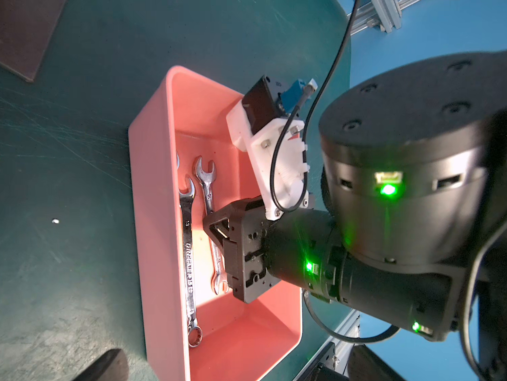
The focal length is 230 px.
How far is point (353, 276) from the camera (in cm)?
13.4
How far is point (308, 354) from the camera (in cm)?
45.5
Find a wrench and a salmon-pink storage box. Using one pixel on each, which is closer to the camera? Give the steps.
Wrench: at (194, 331), depth ≈ 24.7 cm
Salmon-pink storage box: at (207, 375), depth ≈ 21.1 cm
Comparison: 21.1 < 24.7
Answer: salmon-pink storage box
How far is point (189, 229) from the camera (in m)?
0.23
